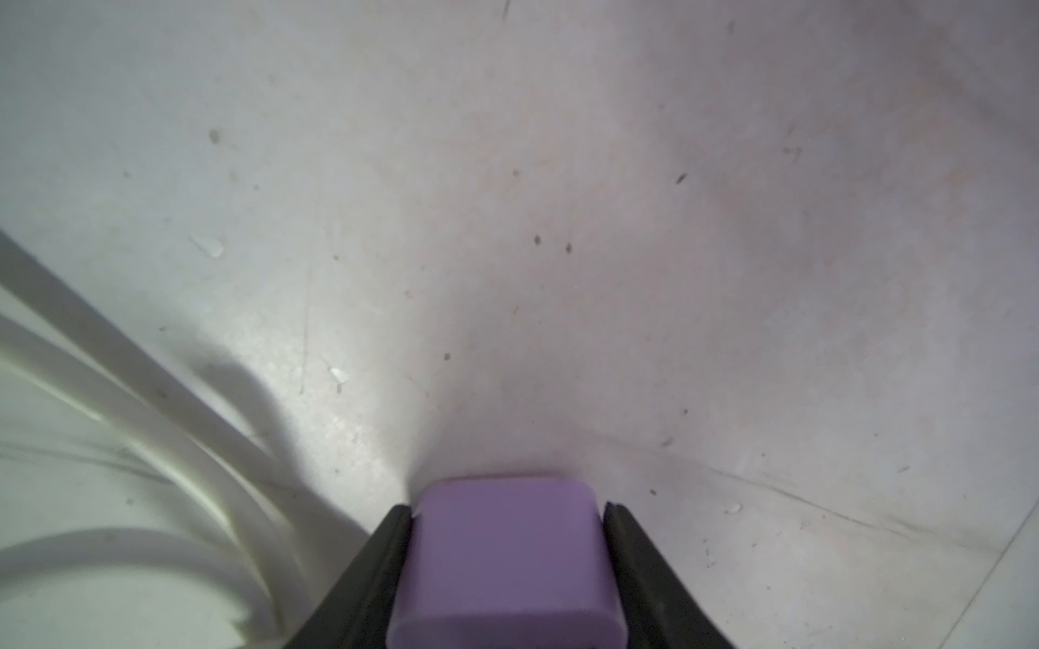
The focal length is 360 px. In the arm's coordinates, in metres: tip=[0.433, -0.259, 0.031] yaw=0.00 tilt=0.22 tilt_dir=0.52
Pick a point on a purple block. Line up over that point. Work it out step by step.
Purple block: pixel (506, 577)
Spot straight below the gripper: (513, 525)
Gap right in the image ≈ -0.005 m
Gap up in the image ≈ 0.009 m, after correcting for the viewing angle (in raw pixels, the point is below the landing spot)
Image right, in the arm's axes = (cos(yaw), sin(yaw)) = (cos(0.00), sin(0.00)) = (1.000, 0.000)
Image up, in the arm's axes = (-sin(yaw), cos(yaw)) = (0.000, 1.000)
Move = gap right * image right + gap up * image up = -0.005 * (1.000, 0.000) + 0.009 * (0.000, 1.000) = (-0.005, 0.009) m
Target = tip + move = (0.433, -0.259) + (-0.005, 0.009) = (0.428, -0.250) m
Length of the move = sqrt((-0.005)^2 + 0.009^2) = 0.010 m
Lined up to begin with (within 0.02 m)? 0.010 < 0.02, so yes
